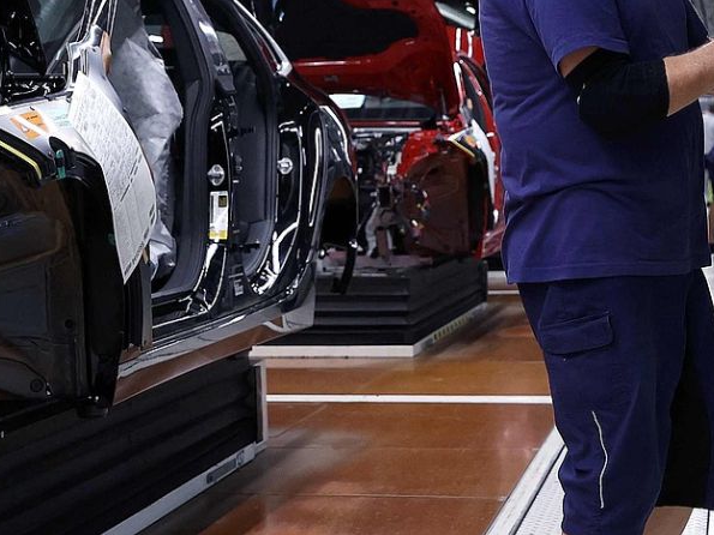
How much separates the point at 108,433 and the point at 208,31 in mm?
1407

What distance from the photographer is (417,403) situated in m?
6.79

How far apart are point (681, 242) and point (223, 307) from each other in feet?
7.63

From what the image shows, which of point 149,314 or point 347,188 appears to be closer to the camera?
point 149,314

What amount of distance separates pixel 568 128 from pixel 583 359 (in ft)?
1.18

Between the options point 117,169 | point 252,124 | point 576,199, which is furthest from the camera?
point 252,124

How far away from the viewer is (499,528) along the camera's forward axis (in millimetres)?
4492

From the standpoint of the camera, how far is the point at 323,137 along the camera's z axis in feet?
19.4

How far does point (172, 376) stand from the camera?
4344 mm

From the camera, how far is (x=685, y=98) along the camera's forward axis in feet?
8.18

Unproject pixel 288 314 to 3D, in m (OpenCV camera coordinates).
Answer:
(-0.23, 0.16, 5.41)

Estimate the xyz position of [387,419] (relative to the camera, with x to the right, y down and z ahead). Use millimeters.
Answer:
(107, 583, 6396)

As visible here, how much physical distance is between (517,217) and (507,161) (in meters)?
0.09

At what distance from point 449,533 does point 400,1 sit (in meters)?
4.32

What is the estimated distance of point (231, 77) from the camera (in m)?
5.21

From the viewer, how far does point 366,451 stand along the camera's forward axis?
18.7ft

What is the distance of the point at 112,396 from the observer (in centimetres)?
365

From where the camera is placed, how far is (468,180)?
935cm

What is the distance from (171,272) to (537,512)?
124cm

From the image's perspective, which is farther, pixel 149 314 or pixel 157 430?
pixel 157 430

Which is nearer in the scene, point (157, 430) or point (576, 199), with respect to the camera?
point (576, 199)

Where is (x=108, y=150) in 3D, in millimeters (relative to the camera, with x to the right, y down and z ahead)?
(-557, -262, 3620)

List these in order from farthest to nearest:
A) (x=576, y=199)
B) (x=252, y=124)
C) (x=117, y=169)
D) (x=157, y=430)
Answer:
(x=252, y=124)
(x=157, y=430)
(x=117, y=169)
(x=576, y=199)
